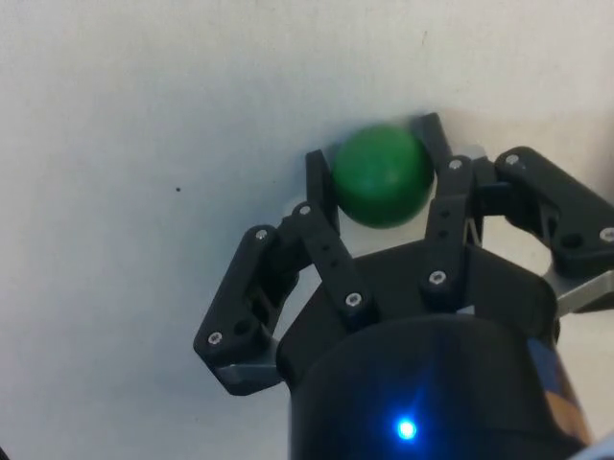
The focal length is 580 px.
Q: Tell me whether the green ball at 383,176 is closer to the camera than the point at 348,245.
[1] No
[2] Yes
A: 2
